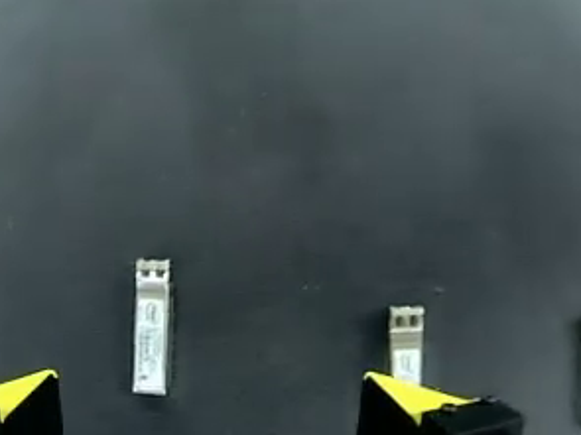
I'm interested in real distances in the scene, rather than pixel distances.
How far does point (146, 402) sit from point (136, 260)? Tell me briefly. About 61 mm.
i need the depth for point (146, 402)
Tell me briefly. Estimated at 151 mm.
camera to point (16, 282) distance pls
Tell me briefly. 163 mm, roughly.
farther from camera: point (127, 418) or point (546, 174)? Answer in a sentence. That would be point (546, 174).
